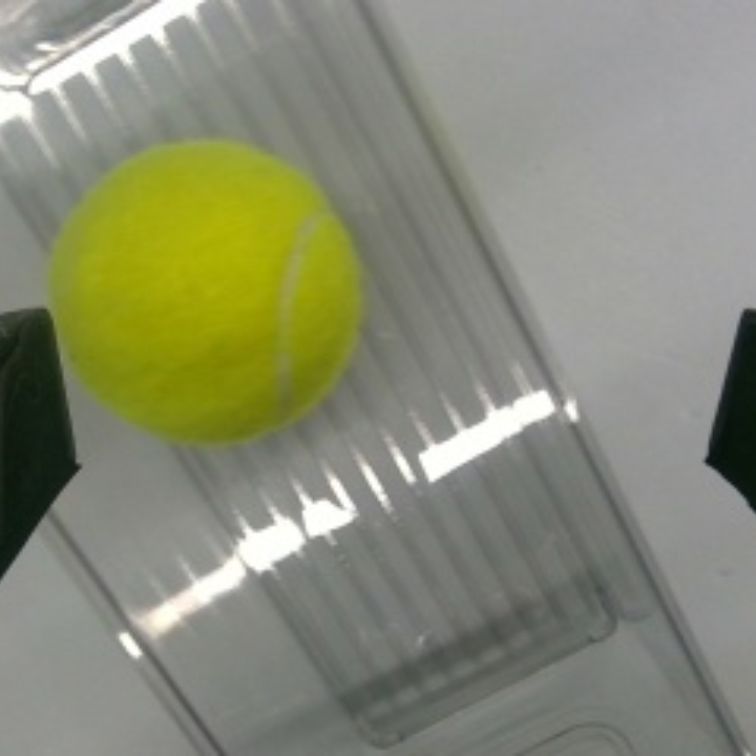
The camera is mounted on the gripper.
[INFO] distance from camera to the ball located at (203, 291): 14.0 cm
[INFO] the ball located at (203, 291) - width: 6.8 cm
